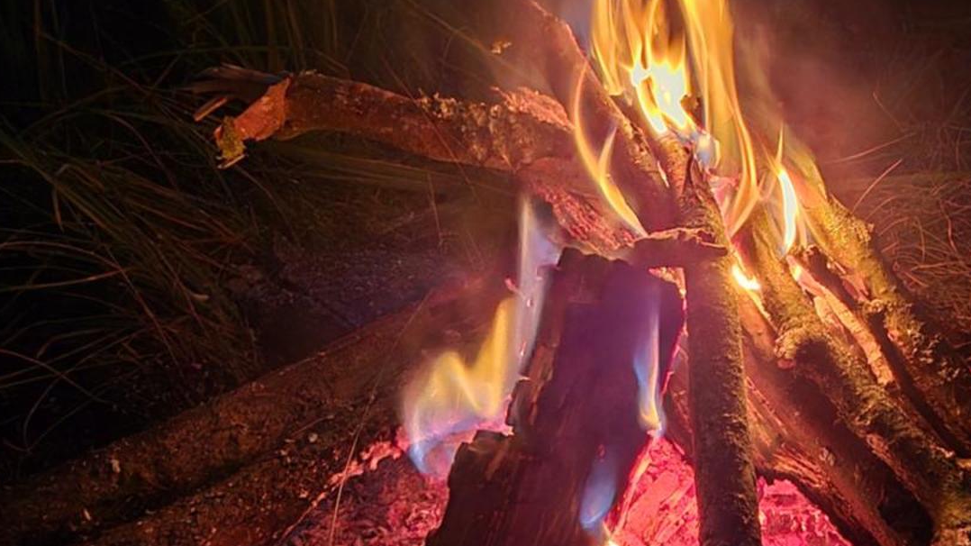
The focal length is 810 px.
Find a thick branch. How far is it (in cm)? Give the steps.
Location: (411, 125)
Edges: (220, 122), (573, 147)
Size in the image = sqrt((573 - 220)**2 + (147 - 122)**2) = 354 px
Physical size ~ 28.3 cm
Distance from the camera = focal length * physical size / size in the image = 810 * 28.3 / 354 = 64.8 cm
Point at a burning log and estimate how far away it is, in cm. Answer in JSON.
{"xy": [555, 460], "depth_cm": 56.5}
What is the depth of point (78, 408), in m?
0.67
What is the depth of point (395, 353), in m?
0.69
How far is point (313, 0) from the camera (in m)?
0.90
